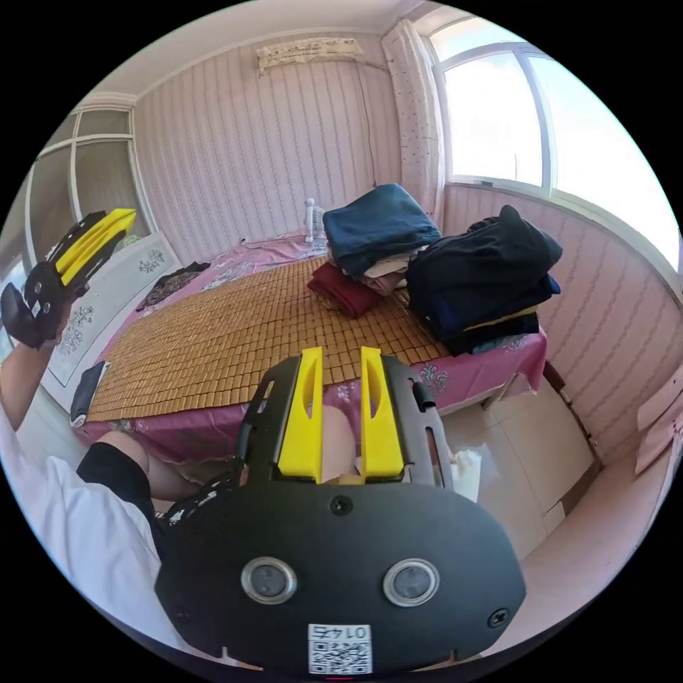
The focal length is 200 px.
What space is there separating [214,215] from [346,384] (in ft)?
11.223

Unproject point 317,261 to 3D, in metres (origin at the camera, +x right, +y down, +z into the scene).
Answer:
(-0.183, -0.606, 1.449)

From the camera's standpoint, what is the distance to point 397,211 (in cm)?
71.0

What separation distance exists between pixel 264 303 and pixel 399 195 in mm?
880

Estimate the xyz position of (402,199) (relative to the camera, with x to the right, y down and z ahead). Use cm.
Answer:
(26.2, -61.5, 72.2)

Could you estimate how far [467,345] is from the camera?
55.4 cm

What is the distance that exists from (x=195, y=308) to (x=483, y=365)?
1769 millimetres

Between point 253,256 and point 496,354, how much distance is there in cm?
233.1

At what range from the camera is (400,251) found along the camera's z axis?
28.02 inches

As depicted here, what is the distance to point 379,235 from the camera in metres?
0.679

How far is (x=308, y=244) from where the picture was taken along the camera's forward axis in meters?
1.910

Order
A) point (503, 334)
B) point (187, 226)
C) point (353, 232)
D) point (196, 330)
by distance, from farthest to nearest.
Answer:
point (187, 226)
point (196, 330)
point (353, 232)
point (503, 334)

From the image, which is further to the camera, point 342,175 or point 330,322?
point 342,175

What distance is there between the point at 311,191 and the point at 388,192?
2.436 m

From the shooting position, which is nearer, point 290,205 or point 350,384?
point 350,384

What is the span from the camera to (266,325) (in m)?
0.900

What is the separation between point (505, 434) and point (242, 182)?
13.550 feet

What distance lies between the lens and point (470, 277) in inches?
18.27

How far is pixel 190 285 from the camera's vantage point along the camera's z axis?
1754 mm

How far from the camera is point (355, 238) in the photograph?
709mm

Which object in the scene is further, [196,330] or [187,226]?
[187,226]

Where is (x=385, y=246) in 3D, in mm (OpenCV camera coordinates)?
(163, -351, 686)

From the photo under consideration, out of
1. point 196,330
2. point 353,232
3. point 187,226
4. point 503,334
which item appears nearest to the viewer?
point 503,334
